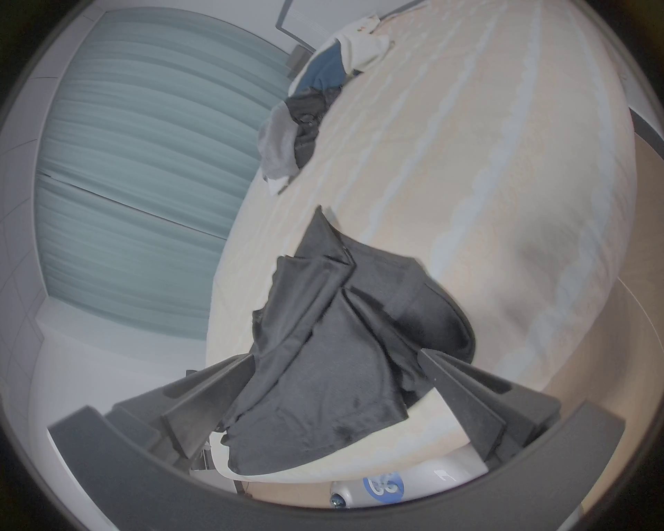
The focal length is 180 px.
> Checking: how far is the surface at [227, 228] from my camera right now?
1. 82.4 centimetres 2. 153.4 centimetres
2
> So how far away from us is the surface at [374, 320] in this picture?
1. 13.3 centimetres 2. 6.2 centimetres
1
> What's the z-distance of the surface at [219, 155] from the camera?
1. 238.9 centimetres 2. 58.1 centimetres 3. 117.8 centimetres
3
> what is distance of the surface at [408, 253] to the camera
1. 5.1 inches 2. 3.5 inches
1
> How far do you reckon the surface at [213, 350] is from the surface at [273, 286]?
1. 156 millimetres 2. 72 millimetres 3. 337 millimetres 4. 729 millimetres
4
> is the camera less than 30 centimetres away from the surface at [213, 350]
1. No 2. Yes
1
